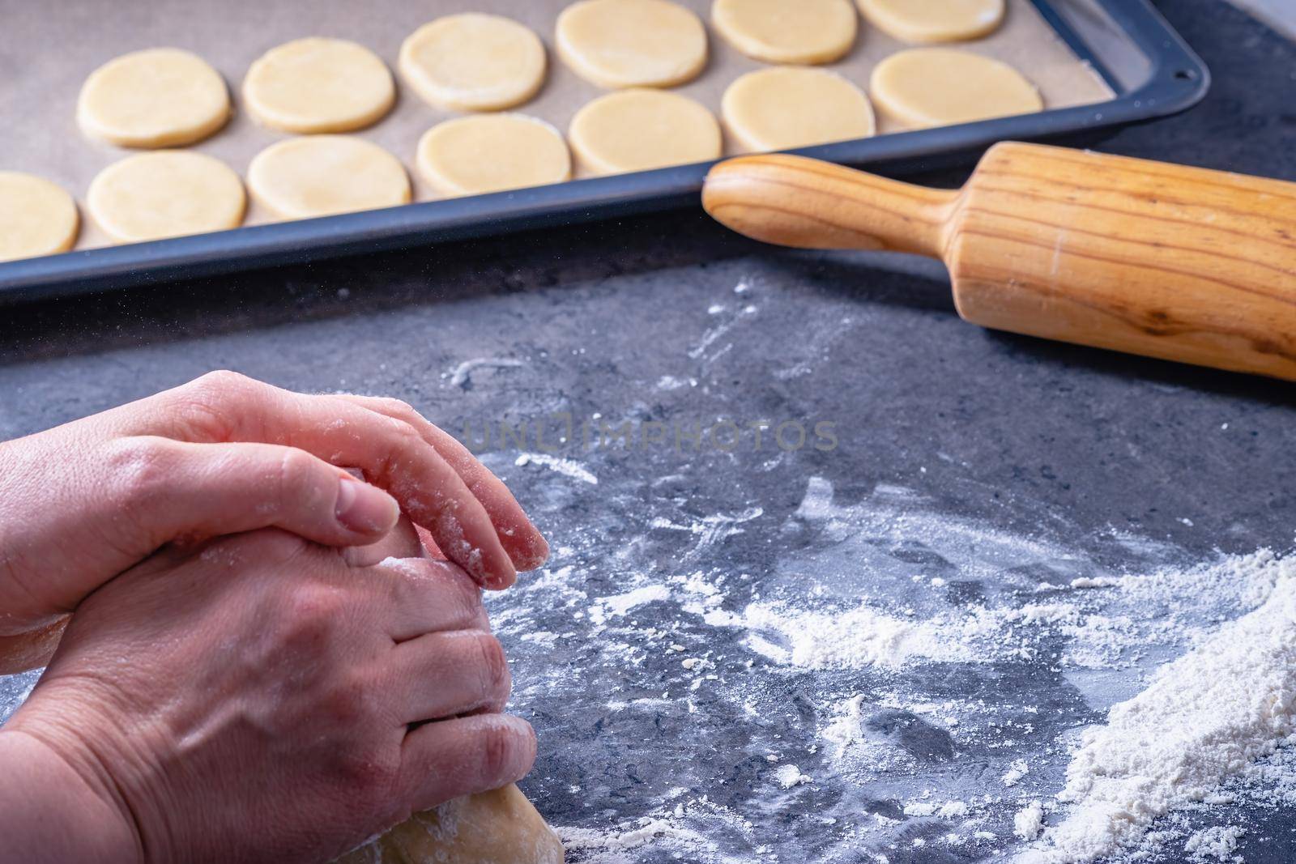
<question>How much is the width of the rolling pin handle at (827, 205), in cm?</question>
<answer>2.6 centimeters</answer>
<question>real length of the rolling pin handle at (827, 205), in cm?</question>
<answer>8.0 centimeters</answer>
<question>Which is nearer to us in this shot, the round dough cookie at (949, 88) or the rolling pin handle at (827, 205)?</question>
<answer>the rolling pin handle</answer>
